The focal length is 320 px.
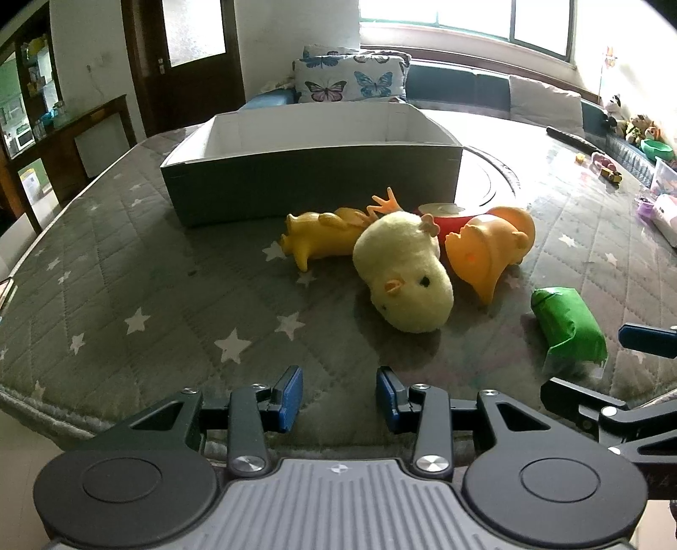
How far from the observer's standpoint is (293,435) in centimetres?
15.2

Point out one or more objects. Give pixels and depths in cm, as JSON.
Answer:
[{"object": "orange rubber duck", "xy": [487, 250], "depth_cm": 18.5}, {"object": "star-patterned quilted cover", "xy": [148, 296], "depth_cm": 22.5}, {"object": "grey open box", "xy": [313, 178], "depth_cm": 25.5}, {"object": "pale yellow plush chick", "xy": [406, 279], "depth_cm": 16.9}, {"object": "green packet", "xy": [567, 326], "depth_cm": 15.7}, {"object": "yellow rubber chicken", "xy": [322, 241], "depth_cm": 21.3}]

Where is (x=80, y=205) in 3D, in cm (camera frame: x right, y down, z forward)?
(-44.1, -15.9, 38.7)

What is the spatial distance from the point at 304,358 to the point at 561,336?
16.0 centimetres

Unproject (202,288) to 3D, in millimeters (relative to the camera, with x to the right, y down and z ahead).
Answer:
(-105, -8, 229)

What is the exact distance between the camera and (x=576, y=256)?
0.795 ft

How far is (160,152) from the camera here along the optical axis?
500 millimetres

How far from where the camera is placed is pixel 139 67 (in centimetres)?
143.3

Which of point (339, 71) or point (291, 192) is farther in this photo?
point (339, 71)

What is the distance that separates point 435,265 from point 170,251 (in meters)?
0.23

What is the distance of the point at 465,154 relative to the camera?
1.341ft

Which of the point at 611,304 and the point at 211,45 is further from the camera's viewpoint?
the point at 211,45

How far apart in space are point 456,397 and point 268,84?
186.8 cm

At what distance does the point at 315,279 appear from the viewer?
0.23 m

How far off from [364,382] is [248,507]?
12.8cm

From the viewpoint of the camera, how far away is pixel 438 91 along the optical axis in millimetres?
1502

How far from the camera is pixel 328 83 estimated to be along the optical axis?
53.01 inches

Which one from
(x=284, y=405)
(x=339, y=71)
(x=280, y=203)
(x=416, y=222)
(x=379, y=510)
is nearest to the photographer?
(x=379, y=510)
